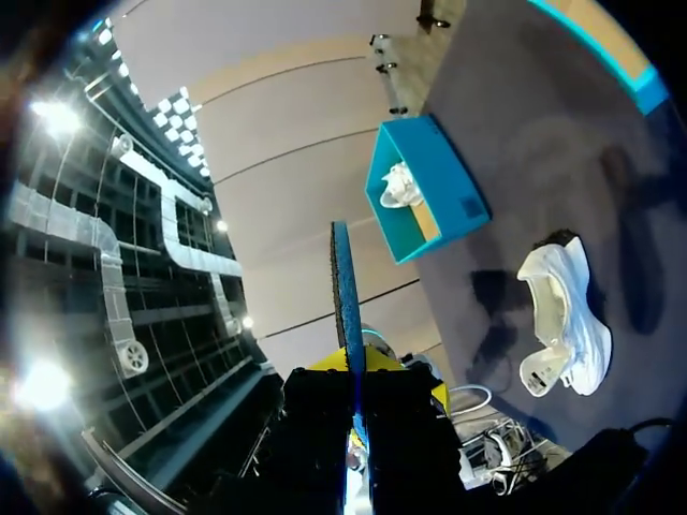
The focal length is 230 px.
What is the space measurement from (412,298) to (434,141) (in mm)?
1500

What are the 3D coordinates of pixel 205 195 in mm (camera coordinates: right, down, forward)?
(-4646, -2063, 5484)

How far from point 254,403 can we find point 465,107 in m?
7.298

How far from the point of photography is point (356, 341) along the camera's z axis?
10.1 cm

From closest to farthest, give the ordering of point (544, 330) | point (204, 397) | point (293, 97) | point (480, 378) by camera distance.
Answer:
point (544, 330) < point (480, 378) < point (293, 97) < point (204, 397)

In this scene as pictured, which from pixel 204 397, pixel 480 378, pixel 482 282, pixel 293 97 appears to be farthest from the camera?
pixel 204 397

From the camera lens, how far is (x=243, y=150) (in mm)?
1605

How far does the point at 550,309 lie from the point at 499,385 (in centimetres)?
46.2

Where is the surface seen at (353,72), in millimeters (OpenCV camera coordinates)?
(-50, -1815, 1572)

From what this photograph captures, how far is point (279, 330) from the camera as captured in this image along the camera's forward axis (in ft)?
5.340

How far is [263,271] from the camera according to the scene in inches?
71.15

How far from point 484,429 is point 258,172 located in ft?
8.228

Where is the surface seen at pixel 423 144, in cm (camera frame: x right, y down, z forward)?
(14.5, -26.8, 44.2)

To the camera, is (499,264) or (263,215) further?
(263,215)

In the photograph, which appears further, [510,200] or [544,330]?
[510,200]

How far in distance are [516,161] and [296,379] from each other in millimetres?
437

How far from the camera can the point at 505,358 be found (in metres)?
0.508

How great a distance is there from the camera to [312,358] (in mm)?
1746

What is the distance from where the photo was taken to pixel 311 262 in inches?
73.01

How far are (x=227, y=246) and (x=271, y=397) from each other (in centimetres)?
491.9

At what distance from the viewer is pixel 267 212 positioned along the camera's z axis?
5.882 feet

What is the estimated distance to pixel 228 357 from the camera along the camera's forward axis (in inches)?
222.86

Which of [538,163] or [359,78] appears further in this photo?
[359,78]
